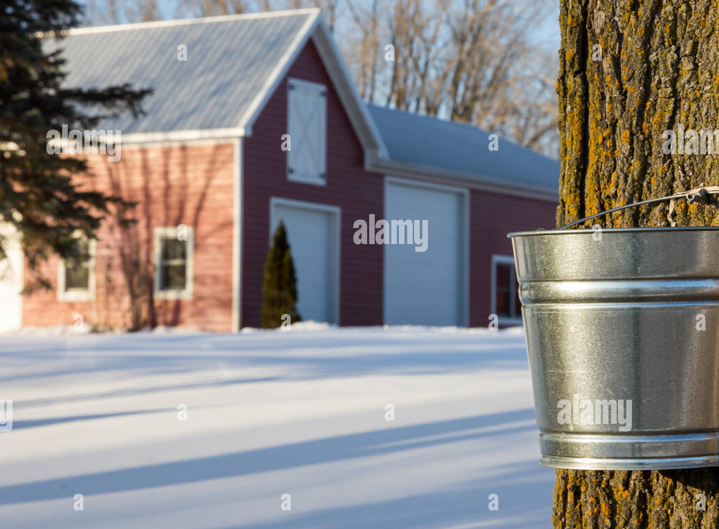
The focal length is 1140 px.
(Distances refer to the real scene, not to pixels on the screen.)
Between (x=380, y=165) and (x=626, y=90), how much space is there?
18.2 m

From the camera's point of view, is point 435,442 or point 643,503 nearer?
point 643,503

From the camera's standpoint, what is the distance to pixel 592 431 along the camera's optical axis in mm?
2522

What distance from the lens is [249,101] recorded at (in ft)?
61.3

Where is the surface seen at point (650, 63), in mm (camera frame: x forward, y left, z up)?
(2903, -748, 514)

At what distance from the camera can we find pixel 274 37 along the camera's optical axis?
19.9 m

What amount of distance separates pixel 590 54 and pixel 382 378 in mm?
7423

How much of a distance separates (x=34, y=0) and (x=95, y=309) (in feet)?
20.0

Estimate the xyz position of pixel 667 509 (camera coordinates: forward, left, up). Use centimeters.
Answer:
(283, -77, -61)

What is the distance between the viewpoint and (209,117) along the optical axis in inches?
742

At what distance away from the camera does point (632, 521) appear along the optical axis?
2.86 metres

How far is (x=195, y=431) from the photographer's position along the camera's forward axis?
745cm

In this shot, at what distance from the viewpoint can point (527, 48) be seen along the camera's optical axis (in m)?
36.9

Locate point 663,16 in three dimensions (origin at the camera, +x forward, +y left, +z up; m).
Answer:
(2.89, -0.78, 0.63)

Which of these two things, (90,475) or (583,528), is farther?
(90,475)

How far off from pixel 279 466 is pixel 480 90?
3203 centimetres

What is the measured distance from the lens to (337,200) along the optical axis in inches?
806

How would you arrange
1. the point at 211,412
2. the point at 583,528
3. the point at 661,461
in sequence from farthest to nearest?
1. the point at 211,412
2. the point at 583,528
3. the point at 661,461

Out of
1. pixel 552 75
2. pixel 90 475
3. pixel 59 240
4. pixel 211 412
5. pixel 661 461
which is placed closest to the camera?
pixel 661 461

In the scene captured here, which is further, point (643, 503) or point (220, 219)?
point (220, 219)

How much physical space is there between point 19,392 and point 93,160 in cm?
1090

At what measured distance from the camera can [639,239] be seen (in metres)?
2.46

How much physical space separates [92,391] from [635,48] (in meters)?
7.46
